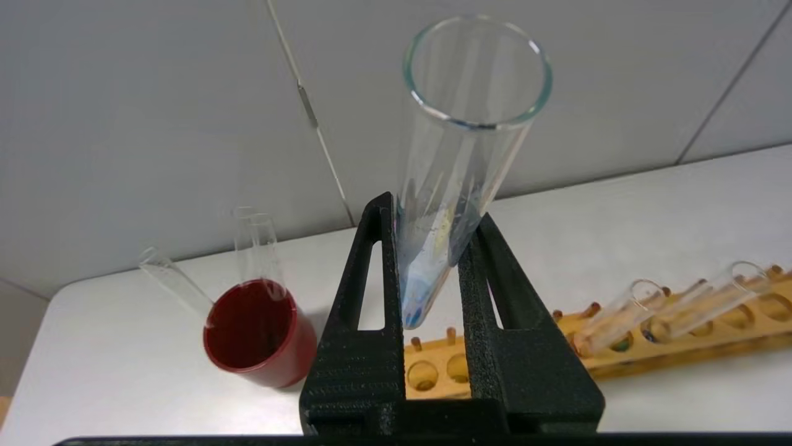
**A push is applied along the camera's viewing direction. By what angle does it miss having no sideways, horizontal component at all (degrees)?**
34

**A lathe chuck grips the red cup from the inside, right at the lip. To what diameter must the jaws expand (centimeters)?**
7.4

